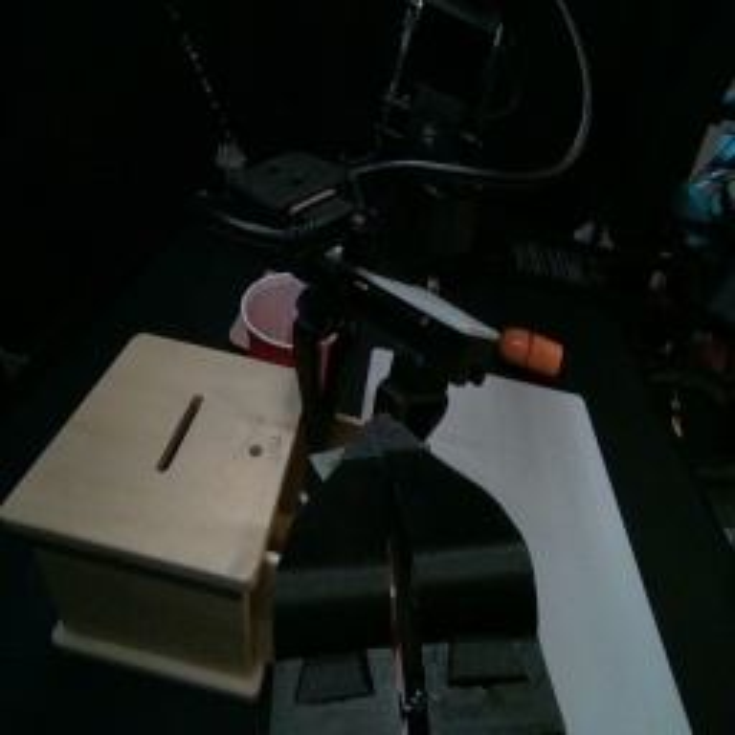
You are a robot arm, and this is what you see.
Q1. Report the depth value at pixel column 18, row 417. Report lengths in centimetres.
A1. 42.0 centimetres.

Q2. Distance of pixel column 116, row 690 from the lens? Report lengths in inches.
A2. 10.9 inches.

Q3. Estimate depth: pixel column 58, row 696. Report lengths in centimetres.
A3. 27.3 centimetres.

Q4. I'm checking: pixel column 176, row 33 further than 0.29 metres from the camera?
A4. Yep.

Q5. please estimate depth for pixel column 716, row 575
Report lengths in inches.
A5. 14.9 inches.

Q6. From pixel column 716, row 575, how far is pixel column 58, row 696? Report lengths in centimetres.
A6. 50.3 centimetres.

